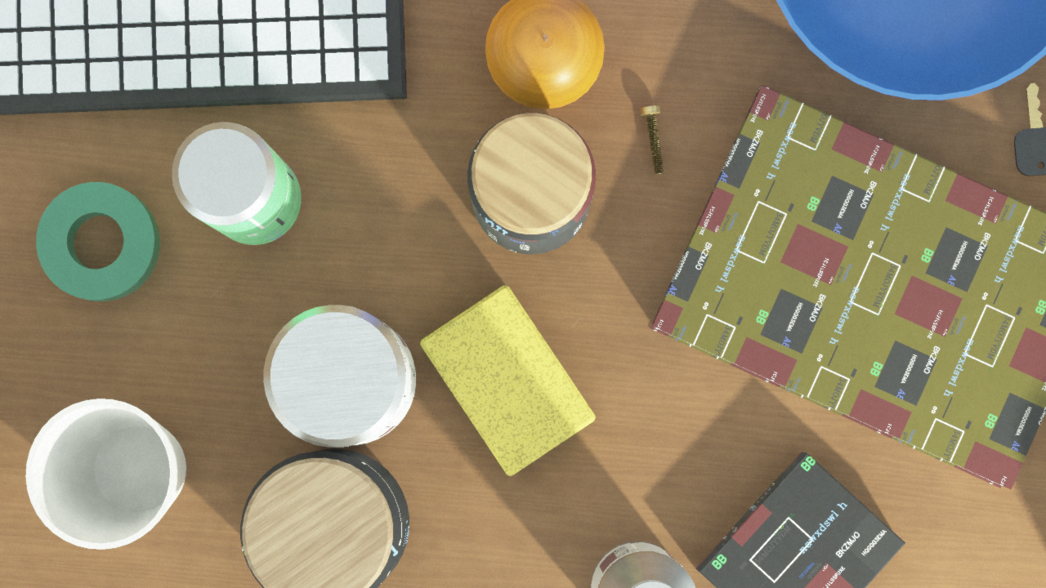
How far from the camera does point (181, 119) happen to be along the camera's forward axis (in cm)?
123.3

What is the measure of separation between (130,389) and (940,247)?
0.463m

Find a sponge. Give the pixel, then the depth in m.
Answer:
(507, 380), 1.196 m

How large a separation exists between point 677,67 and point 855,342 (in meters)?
0.187

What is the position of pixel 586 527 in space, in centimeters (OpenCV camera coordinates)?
(3.6, 13.2, 122.0)

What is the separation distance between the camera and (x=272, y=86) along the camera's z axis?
1220 millimetres

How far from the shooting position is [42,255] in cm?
121.0

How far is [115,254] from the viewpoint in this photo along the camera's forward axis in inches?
48.39

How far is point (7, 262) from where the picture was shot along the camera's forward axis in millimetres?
1229

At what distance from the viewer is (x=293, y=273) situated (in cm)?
122.8

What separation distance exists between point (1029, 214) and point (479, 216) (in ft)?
1.014

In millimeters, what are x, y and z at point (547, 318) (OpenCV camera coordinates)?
(14, 14, 1227)

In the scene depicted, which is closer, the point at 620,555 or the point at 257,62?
the point at 620,555

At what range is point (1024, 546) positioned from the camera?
3.999 feet

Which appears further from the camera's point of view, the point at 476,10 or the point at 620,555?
the point at 476,10

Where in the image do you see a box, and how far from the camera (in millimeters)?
(802,536), 1194 millimeters

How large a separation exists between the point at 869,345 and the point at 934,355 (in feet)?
0.120

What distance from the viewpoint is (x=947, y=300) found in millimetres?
1199
